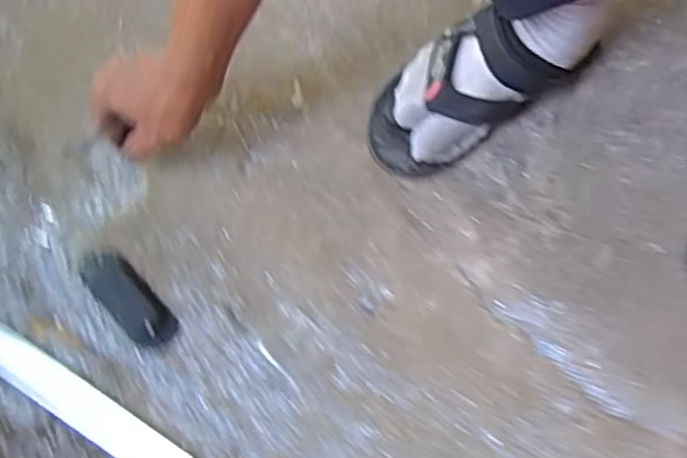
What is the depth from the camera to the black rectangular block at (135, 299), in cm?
59.7
